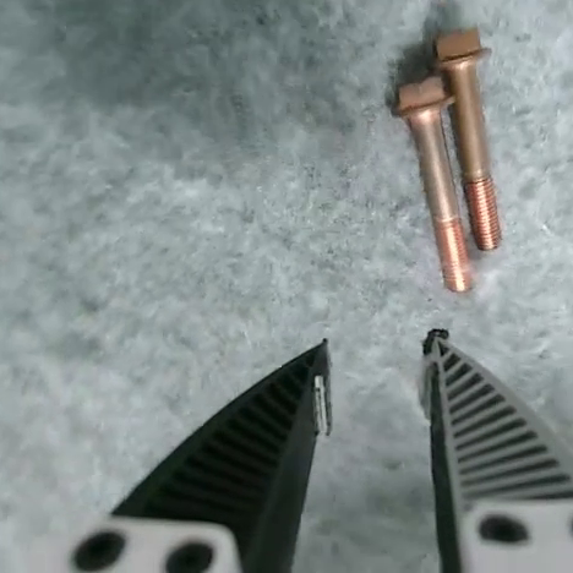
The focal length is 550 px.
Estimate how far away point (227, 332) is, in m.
0.174
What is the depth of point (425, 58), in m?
0.183
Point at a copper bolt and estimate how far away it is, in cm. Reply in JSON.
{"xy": [424, 101], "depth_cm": 17.2}
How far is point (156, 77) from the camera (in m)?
0.152
